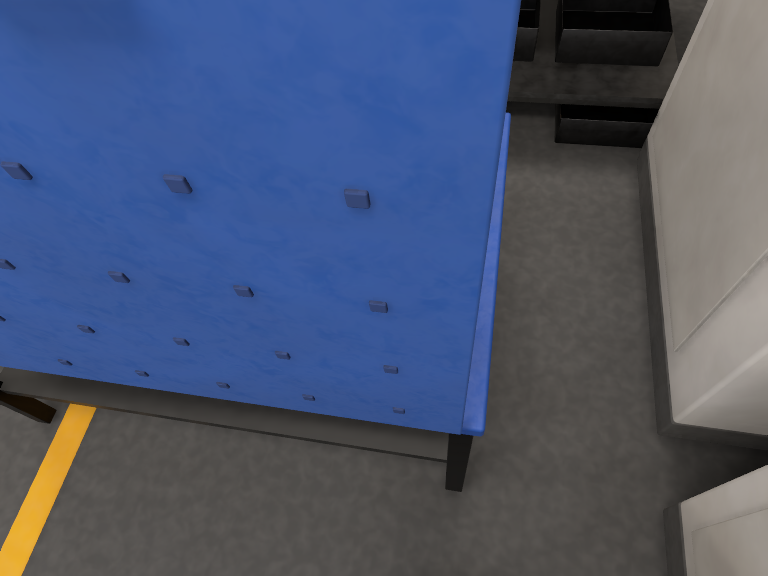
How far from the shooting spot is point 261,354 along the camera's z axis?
95.6 centimetres

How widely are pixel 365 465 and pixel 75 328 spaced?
125.0 centimetres

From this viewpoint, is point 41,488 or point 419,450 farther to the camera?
point 41,488

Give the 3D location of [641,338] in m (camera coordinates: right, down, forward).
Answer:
(1.024, 0.201, 2.153)

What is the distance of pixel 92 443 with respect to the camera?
2.126 meters

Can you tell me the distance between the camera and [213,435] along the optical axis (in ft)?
6.893

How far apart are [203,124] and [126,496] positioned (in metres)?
1.957

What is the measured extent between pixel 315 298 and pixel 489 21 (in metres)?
0.455

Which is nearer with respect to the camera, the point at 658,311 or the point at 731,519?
the point at 731,519

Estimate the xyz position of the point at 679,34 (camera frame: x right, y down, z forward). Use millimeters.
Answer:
(1665, -1428, 3051)

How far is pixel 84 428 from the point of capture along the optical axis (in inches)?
84.86

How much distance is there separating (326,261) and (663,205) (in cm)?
189.7

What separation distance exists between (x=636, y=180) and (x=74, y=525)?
2.757 m

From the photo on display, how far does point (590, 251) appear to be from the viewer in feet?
7.802

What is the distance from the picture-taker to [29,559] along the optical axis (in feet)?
6.325

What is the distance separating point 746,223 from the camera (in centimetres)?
144.3

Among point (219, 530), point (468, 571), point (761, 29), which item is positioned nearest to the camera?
point (761, 29)

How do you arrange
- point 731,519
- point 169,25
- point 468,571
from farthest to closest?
point 468,571 > point 731,519 > point 169,25

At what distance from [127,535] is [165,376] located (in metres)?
1.121

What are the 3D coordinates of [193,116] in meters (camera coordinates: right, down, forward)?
(-0.166, -0.149, 0.471)

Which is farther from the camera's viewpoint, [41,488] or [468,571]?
[41,488]

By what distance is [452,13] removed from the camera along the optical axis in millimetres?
349

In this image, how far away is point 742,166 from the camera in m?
1.500
